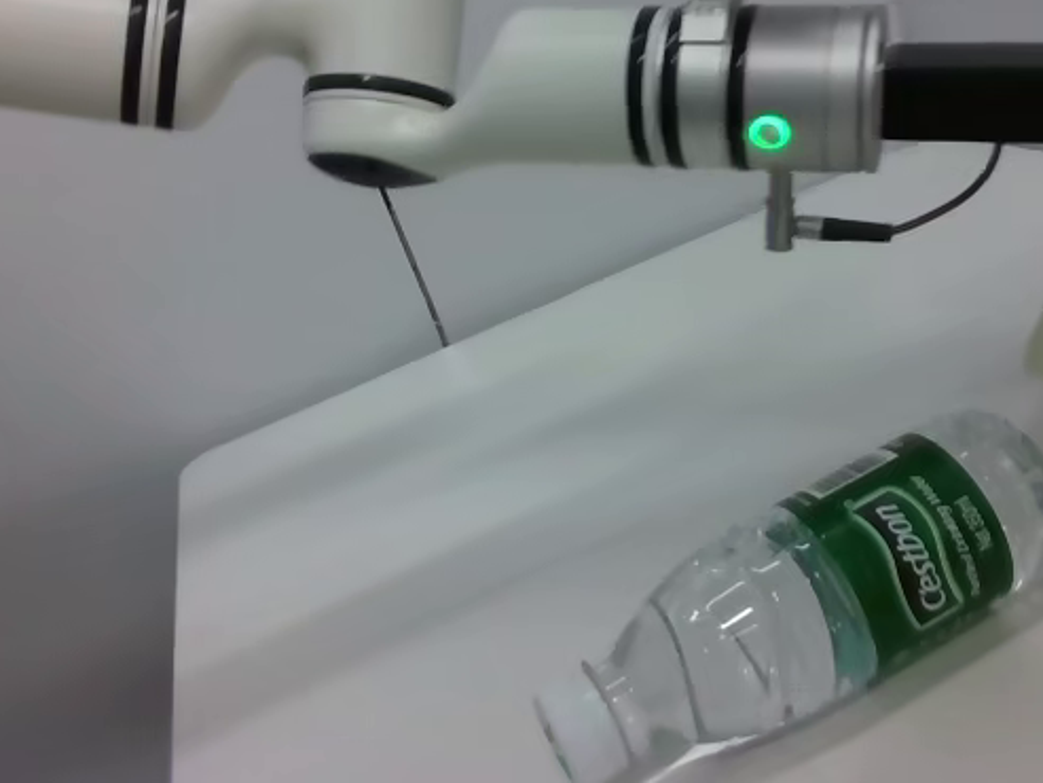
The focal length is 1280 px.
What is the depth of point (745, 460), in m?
0.581
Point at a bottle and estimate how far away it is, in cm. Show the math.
Pixel: (855, 595)
Opposite edges: (751, 522), (851, 696)
Apparent size = √((851 - 751)² + (696 - 522)²) = 201 px
True size ≈ 5.9 cm
Depth = focal length · true size / apparent size = 1280 · 5.9 / 201 = 37.6 cm
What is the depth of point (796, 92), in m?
0.418
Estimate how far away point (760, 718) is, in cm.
38.0
